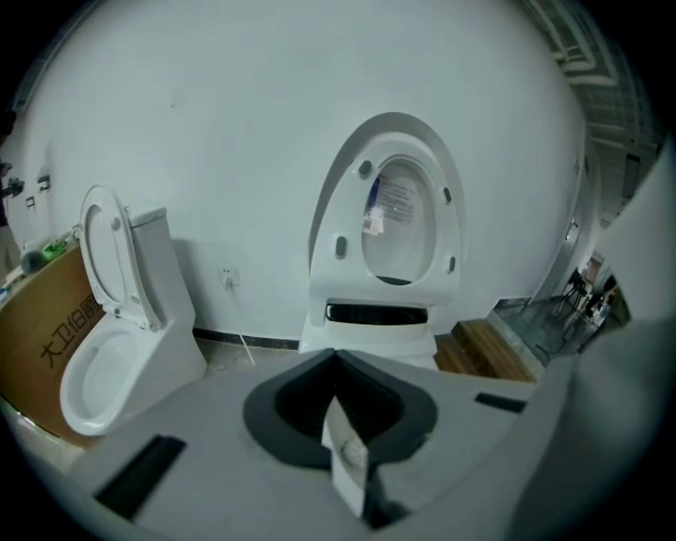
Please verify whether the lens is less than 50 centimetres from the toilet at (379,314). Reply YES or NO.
YES
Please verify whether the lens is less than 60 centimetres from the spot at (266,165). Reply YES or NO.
YES
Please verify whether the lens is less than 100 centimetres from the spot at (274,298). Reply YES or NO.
YES
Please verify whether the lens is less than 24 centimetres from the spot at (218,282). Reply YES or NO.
NO
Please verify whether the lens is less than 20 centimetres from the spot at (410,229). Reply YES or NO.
NO
